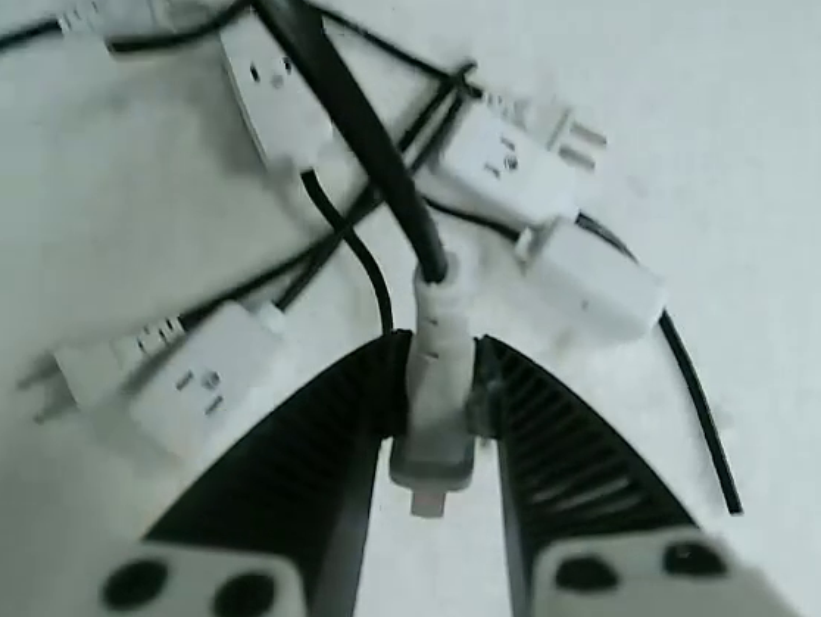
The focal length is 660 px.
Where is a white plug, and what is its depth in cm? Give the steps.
Pixel: (290, 128)
Edge pixels: (237, 22), (310, 168)
Apparent span = √((310 − 237)² + (168 − 22)²) = 163 px
Actual span ≈ 6.0 cm
Depth = focal length × actual span ÷ apparent span = 660 × 6.0 ÷ 163 = 24.3 cm
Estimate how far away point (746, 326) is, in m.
0.27
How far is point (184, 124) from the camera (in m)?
0.24
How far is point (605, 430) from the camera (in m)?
0.11
